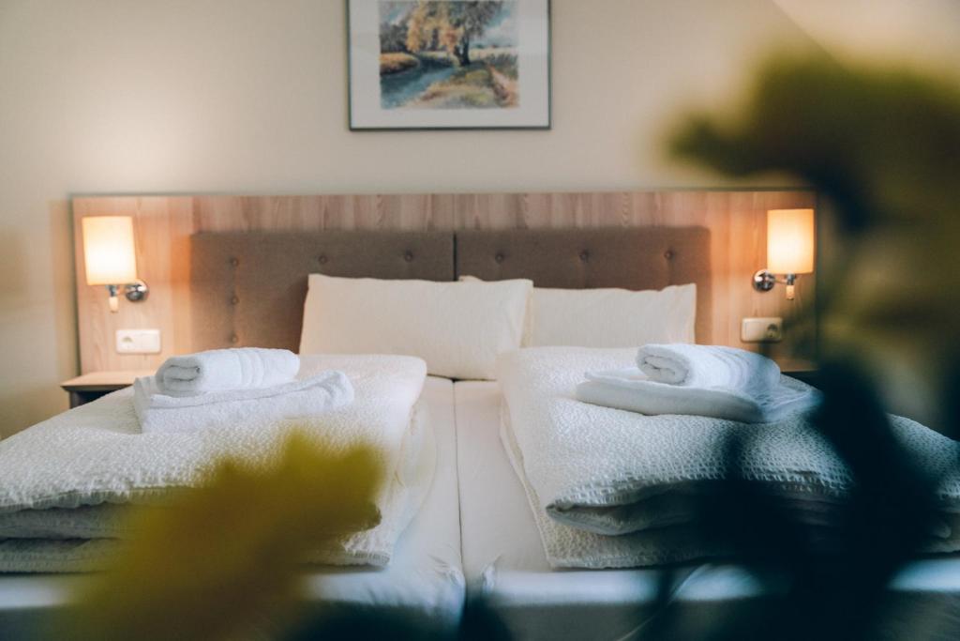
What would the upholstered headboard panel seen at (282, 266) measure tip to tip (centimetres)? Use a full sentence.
A ruler laid along the upholstered headboard panel seen at (282, 266) would read about 196 cm.
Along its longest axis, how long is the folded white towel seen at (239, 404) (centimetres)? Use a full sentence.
At full length, the folded white towel seen at (239, 404) measures close to 54 cm.
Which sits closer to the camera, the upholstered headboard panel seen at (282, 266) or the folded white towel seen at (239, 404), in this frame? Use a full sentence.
Between the upholstered headboard panel seen at (282, 266) and the folded white towel seen at (239, 404), the one that comes first in depth is the folded white towel.
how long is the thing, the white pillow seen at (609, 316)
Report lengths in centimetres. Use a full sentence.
Taking its longest dimension, the white pillow seen at (609, 316) measures about 83 cm.
